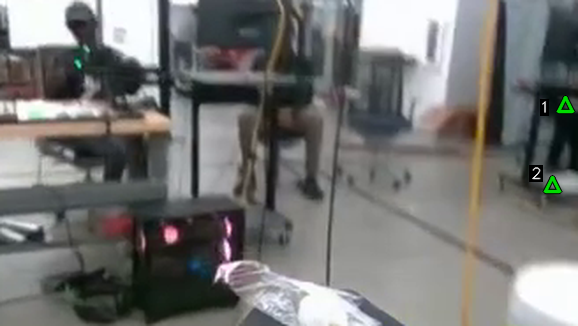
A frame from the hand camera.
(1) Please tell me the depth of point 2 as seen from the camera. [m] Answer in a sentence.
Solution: Point 2 sits about 4.45m away.
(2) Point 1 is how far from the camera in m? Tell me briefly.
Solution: Around 4.71m.
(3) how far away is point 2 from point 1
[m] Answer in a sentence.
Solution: It comes to 0.70m.
